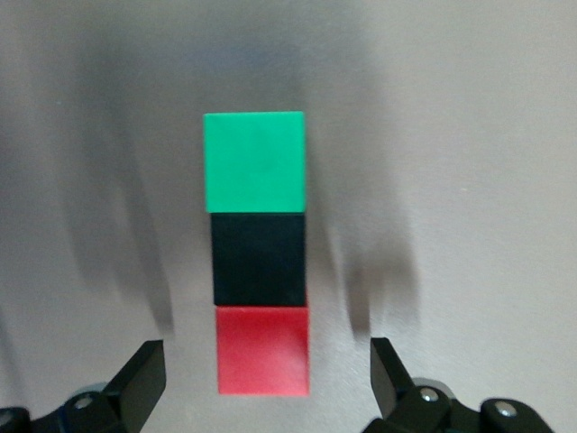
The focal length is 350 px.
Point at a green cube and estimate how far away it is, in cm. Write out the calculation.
Location: (253, 149)
Endpoints: (254, 113), (256, 212)
Apparent size = √((256 − 254)² + (212 − 113)²) = 99 px
True size ≈ 3.5 cm
Depth = focal length × true size / apparent size = 350 × 3.5 / 99 = 12.4 cm
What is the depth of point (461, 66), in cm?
14.8
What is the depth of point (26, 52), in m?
0.159
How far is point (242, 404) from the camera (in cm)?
17.0
